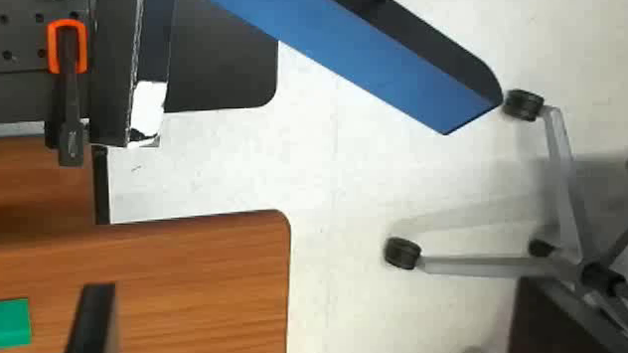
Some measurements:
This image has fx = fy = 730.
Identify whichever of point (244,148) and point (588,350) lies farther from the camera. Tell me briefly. Point (244,148) is the farther one.
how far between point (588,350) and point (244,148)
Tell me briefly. Around 120 cm, point to point.
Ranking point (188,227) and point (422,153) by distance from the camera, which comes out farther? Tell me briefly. Probably point (422,153).
